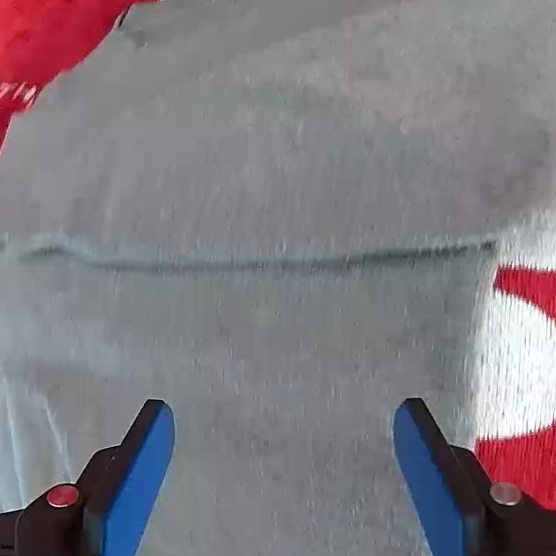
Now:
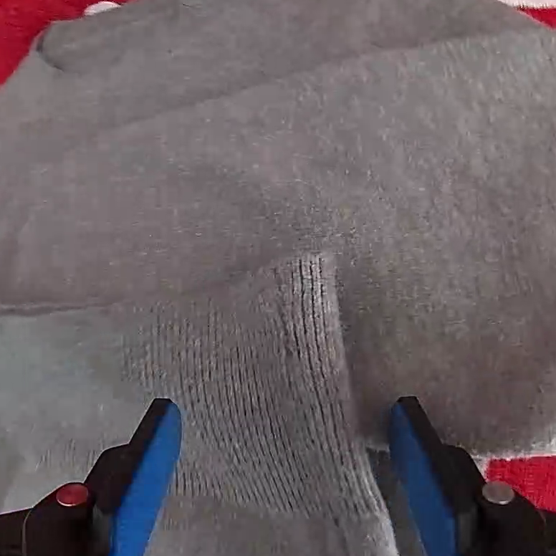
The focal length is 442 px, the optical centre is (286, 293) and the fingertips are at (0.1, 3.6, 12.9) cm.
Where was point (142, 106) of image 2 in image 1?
[215, 58]
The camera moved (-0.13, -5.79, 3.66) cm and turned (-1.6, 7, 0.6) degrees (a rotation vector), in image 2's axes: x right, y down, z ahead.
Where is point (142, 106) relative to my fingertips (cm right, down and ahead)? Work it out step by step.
In image 1: (215, 58)
Lens distortion: too large to triangulate
Estimated depth ≈ 20.3 cm
Right of the camera ≈ -7.4 cm
Down from the camera ≈ -9.6 cm
From the fingertips = (right, down, depth) - fingertips = (-7.4, -9.6, 20.3) - (0.1, 3.6, 12.9) = (-7.5, -13.2, 7.4) cm
If I closed now, would that point be between the fingertips? no
